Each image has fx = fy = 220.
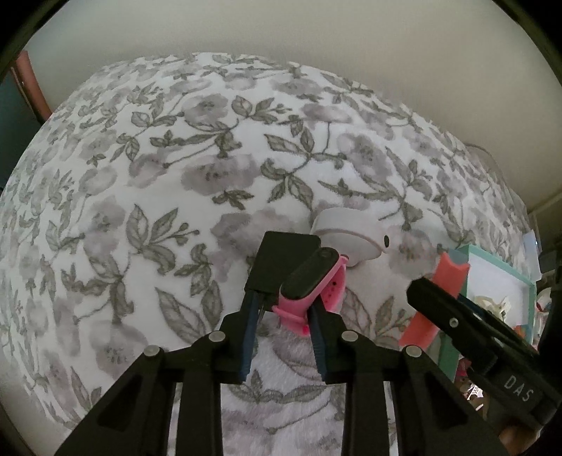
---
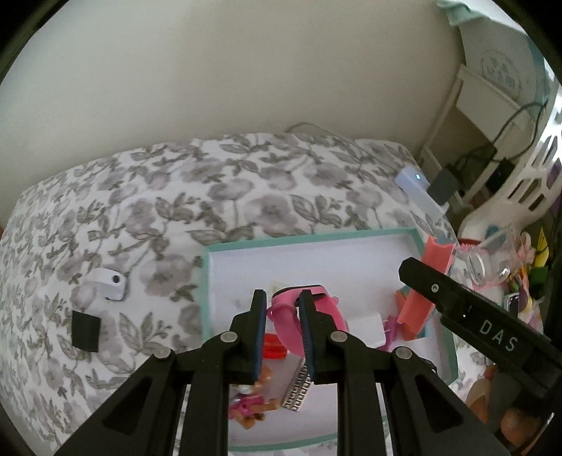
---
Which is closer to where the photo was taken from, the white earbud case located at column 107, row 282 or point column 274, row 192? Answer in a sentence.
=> Of the white earbud case located at column 107, row 282 and point column 274, row 192, nearest the camera position is the white earbud case located at column 107, row 282.
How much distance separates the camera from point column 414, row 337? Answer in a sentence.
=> Point column 414, row 337 appears at a camera distance of 7.8 inches.
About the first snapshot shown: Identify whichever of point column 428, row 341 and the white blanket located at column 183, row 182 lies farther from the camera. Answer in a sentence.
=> Of the two, point column 428, row 341 and the white blanket located at column 183, row 182, the farther is the white blanket located at column 183, row 182.
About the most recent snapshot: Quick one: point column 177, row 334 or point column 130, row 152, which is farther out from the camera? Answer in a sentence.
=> Looking at point column 130, row 152 and point column 177, row 334, the one further back is point column 130, row 152.
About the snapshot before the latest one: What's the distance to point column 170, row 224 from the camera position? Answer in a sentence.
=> Point column 170, row 224 lies at roughly 6.9 inches from the camera.
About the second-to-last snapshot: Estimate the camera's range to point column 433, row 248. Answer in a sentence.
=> The range from the camera to point column 433, row 248 is 7.8 inches.
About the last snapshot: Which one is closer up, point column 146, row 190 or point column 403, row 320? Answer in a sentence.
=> Of the two, point column 146, row 190 and point column 403, row 320, the one nearest the camera is point column 403, row 320.
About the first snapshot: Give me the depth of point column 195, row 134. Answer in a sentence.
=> The camera is separated from point column 195, row 134 by 8.4 inches.
